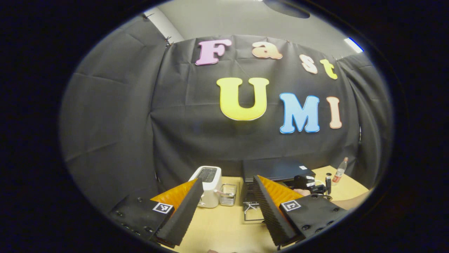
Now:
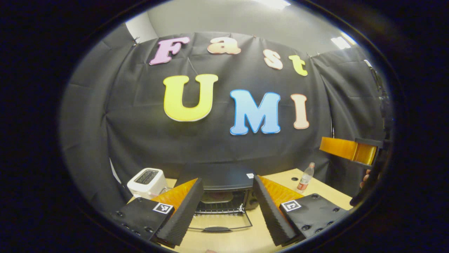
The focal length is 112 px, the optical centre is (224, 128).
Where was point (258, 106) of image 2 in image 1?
[302, 107]
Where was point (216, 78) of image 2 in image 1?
[267, 82]
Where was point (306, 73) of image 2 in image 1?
[336, 76]
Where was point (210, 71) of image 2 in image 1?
[260, 74]
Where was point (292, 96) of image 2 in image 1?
[328, 98]
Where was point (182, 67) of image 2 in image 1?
[232, 69]
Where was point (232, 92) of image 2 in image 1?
[281, 94]
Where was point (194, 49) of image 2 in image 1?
[239, 52]
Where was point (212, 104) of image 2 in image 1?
[267, 106]
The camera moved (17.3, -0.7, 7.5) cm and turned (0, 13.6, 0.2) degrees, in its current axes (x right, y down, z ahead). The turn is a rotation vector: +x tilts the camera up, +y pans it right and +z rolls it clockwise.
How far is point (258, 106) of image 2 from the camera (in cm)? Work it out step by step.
Match in image 1: (302, 107)
Lens distortion: too large to triangulate
Depth ≈ 70.1 cm
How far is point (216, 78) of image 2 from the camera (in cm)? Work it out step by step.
Match in image 1: (267, 82)
Lens distortion: too large to triangulate
Depth ≈ 63.5 cm
